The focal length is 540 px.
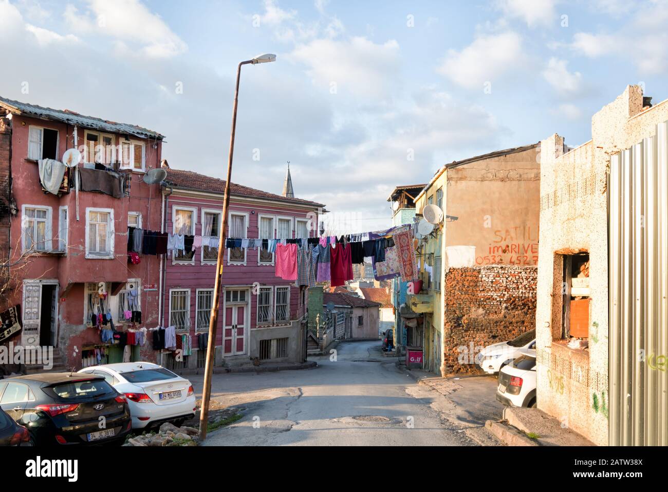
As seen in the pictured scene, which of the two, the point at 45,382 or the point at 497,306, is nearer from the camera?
the point at 45,382

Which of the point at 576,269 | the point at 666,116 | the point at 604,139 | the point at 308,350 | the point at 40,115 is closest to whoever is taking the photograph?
the point at 666,116

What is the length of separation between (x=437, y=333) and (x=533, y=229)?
19.4 feet

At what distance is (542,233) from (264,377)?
14037 mm

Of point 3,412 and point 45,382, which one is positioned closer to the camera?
point 3,412

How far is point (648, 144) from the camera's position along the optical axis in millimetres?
6664

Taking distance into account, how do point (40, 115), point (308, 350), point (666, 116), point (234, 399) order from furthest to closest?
point (308, 350) > point (40, 115) > point (234, 399) > point (666, 116)

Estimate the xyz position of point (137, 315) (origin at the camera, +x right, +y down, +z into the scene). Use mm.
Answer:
(-8128, 2879, 22156)

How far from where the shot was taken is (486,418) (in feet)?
40.8

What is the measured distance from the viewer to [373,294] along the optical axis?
236ft

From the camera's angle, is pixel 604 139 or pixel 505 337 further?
pixel 505 337

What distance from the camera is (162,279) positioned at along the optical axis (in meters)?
23.4

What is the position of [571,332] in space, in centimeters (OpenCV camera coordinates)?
(484, 175, 1092)

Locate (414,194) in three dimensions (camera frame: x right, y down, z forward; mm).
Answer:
(5990, -3784, 39656)

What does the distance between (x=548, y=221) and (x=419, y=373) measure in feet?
41.4

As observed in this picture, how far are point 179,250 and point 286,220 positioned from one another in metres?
6.30

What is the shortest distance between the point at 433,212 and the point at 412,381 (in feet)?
21.3

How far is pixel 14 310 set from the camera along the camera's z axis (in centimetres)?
1891

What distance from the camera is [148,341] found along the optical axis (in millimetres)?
22688

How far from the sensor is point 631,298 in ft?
23.1

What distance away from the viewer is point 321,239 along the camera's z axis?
2145 centimetres

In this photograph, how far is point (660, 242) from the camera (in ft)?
20.9

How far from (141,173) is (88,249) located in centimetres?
429
